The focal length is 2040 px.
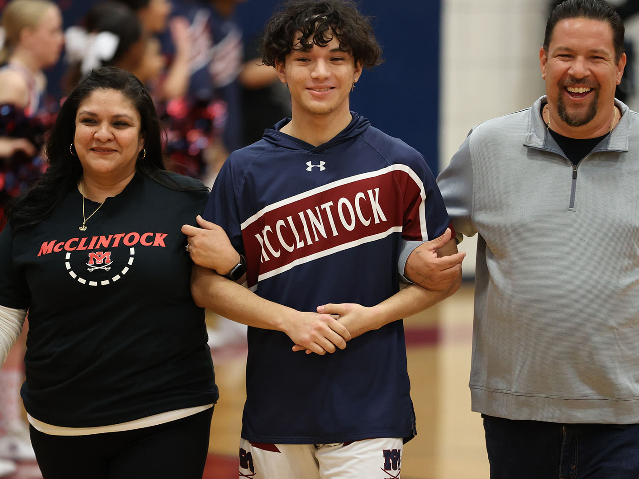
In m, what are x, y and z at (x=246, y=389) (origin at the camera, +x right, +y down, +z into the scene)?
(-0.19, 0.38, 5.23)

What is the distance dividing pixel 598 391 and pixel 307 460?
73cm

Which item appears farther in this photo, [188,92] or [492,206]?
[188,92]

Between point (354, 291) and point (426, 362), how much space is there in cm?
784

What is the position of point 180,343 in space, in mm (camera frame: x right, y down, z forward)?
(-342, 257, 5005)

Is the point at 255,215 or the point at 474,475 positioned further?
the point at 474,475

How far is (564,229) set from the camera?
4938mm

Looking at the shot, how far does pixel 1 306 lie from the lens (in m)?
5.12

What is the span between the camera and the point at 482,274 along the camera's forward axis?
17.3ft

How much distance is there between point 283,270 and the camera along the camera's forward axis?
5016 mm

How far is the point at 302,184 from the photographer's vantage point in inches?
197

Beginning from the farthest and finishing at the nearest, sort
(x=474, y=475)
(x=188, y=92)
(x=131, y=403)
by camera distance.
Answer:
1. (x=188, y=92)
2. (x=474, y=475)
3. (x=131, y=403)

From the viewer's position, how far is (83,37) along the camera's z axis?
1126 centimetres

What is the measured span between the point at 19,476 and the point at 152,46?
3.27 m

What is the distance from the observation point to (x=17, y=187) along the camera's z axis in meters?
9.40

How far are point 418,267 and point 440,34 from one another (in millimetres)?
12022

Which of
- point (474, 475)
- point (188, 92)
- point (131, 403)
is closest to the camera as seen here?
point (131, 403)

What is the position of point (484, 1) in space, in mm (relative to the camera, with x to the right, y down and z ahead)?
(1397, -2022, 17302)

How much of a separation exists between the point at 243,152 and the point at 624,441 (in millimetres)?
1186

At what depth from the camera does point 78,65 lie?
1036 cm

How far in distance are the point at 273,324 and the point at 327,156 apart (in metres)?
0.48

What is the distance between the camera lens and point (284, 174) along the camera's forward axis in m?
5.04

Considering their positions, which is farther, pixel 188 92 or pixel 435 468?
pixel 188 92
